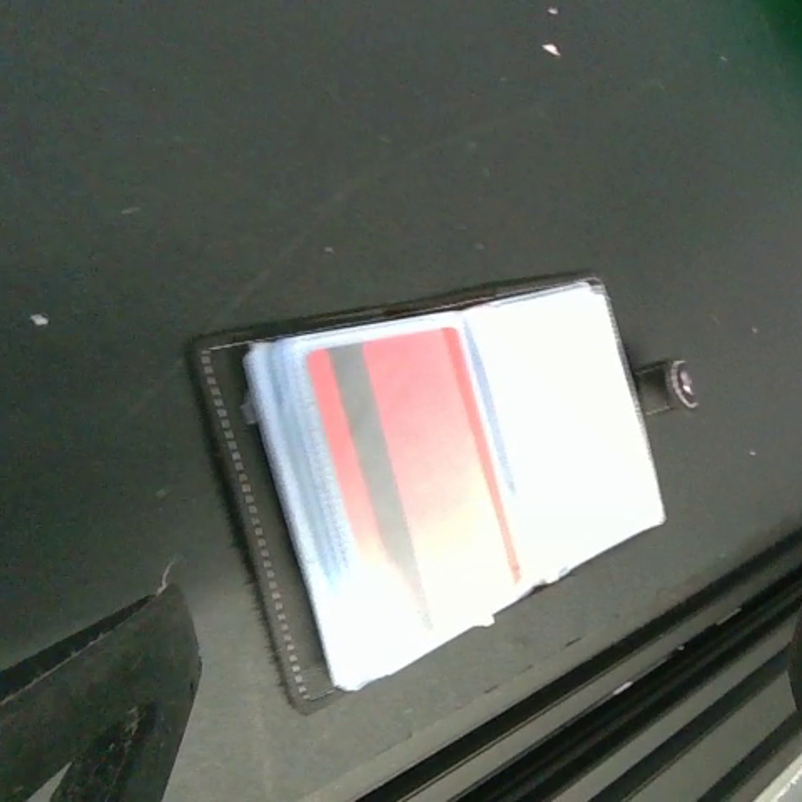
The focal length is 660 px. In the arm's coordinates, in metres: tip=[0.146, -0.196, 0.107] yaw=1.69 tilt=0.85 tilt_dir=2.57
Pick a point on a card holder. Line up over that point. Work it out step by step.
Card holder: at (441, 485)
Spot straight below the gripper: (284, 581)
Offset right in the image ≈ 0.042 m
Offset up in the image ≈ 0.026 m
Image right, in the arm's axes = (cos(yaw), sin(yaw)) = (cos(1.69), sin(1.69)) = (-0.119, 0.993)
Image up, in the arm's axes = (-sin(yaw), cos(yaw)) = (-0.993, -0.119)
Move = offset right · image right + offset up · image up = 0.042 · (-0.119, 0.993) + 0.026 · (-0.993, -0.119) = (-0.031, 0.039) m
Target = tip + move = (0.146, -0.196) + (-0.031, 0.039) = (0.115, -0.157) m
Distance to move = √((-0.031)² + 0.039²) = 0.050 m
Lined up already (within 0.02 m)? 0.050 ≥ 0.02, so no
